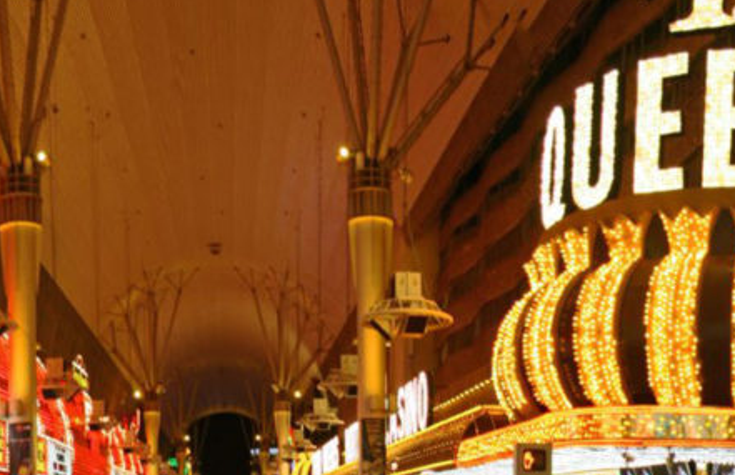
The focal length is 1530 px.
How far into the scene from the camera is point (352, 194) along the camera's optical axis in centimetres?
4035

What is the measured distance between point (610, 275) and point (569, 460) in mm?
5416

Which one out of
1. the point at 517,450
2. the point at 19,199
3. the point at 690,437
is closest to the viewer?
the point at 517,450

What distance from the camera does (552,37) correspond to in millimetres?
53443

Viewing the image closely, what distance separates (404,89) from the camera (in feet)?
131

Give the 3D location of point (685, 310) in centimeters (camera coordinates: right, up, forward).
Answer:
(674, -157, 3382)

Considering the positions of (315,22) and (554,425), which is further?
(315,22)

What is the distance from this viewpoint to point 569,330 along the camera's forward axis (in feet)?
118

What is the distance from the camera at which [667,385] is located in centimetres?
3398

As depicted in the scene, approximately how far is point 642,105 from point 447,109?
1339 inches

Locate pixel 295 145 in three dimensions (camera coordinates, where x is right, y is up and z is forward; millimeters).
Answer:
(-3664, 4671, 78358)

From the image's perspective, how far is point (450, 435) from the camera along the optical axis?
59.5 metres

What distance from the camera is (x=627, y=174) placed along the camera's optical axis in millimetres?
38866

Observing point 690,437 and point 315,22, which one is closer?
point 690,437

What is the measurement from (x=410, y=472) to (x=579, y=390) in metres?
33.2

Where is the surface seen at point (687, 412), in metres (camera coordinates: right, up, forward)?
(6.71, -3.71, 33.51)

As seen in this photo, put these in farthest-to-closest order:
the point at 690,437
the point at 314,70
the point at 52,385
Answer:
1. the point at 314,70
2. the point at 52,385
3. the point at 690,437

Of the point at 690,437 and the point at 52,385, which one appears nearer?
the point at 690,437

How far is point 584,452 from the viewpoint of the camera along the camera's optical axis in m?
37.4

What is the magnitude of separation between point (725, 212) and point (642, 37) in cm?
1255

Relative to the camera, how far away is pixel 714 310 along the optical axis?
1328 inches

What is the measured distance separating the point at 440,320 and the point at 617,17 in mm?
16049

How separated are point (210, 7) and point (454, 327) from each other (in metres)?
24.4
